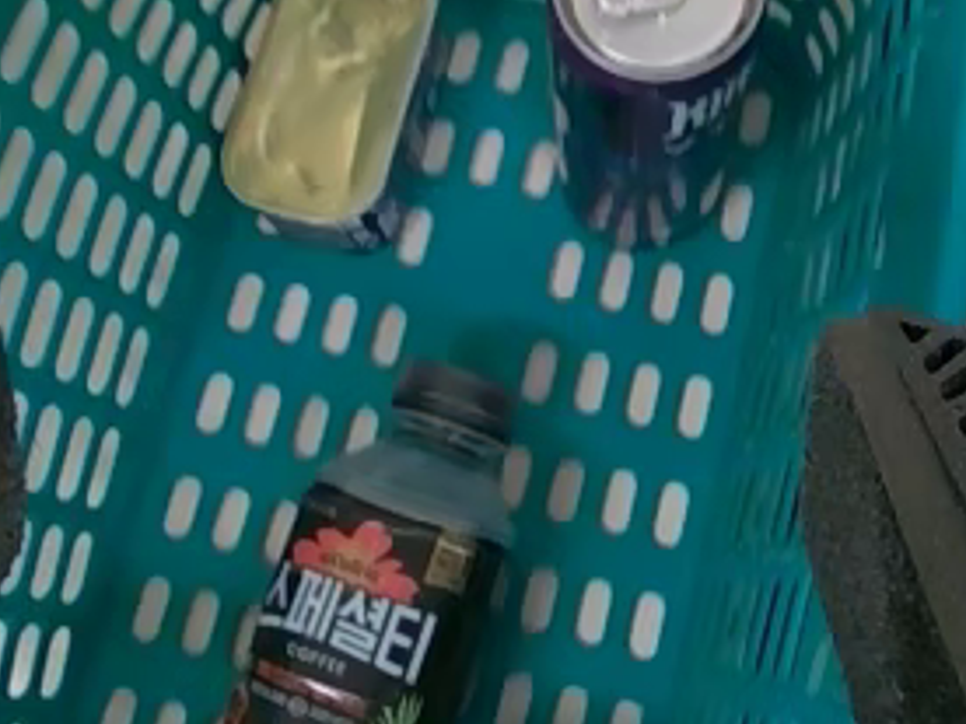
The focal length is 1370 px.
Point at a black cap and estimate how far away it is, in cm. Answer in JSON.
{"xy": [470, 400], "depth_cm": 42.0}
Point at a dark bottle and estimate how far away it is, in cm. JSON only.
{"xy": [344, 704], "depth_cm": 38.3}
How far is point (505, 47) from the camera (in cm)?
51.3
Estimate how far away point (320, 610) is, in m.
0.391
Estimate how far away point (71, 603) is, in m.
0.443
